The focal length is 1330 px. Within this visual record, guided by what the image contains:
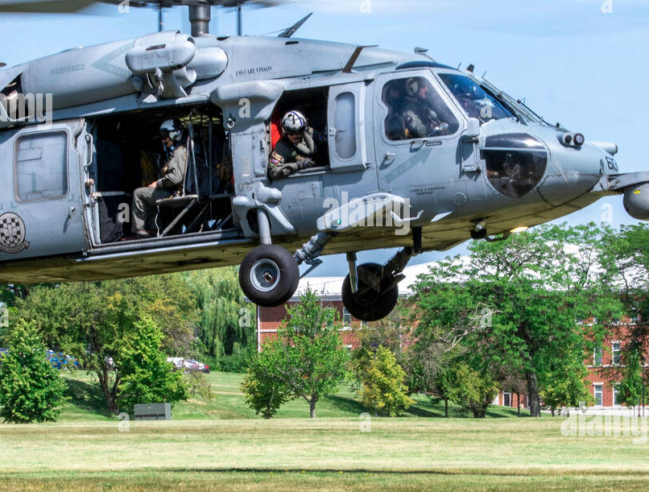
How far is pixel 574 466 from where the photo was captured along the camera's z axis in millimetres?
31961

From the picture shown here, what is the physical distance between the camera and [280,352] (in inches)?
2927

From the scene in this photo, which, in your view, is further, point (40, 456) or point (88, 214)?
point (40, 456)

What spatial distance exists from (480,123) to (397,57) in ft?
4.89

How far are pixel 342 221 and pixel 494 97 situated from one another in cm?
253

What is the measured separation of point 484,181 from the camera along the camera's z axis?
1629 cm

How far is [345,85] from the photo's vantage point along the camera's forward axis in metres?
16.9

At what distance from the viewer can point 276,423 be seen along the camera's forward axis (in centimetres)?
5931

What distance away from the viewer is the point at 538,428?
5528 centimetres

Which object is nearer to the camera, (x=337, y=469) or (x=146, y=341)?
(x=337, y=469)

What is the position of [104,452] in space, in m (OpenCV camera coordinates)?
(-6.29, 5.89, 38.32)

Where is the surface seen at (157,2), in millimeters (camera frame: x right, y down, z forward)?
(-2181, -3187, 17528)

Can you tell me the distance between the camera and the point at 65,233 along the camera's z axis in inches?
712

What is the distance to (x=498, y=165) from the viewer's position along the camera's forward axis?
1620 centimetres

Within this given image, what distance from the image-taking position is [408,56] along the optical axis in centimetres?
1711

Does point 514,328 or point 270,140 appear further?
point 514,328

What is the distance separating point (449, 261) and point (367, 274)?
59.9 meters

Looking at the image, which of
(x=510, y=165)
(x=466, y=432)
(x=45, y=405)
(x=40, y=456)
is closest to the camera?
(x=510, y=165)

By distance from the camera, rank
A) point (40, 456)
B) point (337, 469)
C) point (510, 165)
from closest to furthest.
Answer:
point (510, 165)
point (337, 469)
point (40, 456)

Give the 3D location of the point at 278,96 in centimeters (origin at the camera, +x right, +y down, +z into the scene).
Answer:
(-59, -192, 1714)

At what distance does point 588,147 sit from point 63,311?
186 feet

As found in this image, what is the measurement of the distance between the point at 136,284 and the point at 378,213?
56808 mm

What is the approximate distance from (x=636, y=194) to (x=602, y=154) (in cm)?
69
